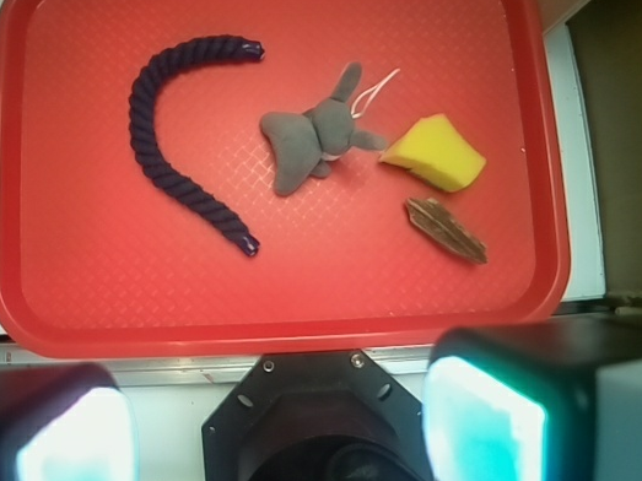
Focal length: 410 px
<question>Please tell me how long the wood chip at <429, 215> is.
(a) 70 mm
(b) 152 mm</question>
<answer>a</answer>
<question>What distance is the wood chip at <429, 215> from the camera at?
(a) 140 mm
(b) 198 mm
(c) 280 mm</question>
<answer>c</answer>
